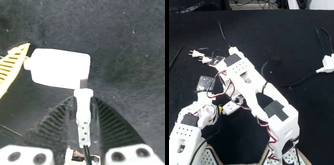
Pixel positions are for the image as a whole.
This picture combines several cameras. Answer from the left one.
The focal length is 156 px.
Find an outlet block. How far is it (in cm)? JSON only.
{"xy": [60, 68], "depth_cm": 12.9}
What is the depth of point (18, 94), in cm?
18.2
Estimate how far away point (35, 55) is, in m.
0.133
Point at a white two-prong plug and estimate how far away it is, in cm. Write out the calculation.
Position in the image: (83, 118)
Opposite edges: (83, 88), (83, 145)
Size in the image = 145 − 88 = 57 px
Real size ≈ 4.4 cm
Depth = focal length × real size ÷ size in the image = 156 × 4.4 ÷ 57 = 12.0 cm
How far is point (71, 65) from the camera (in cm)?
12.8
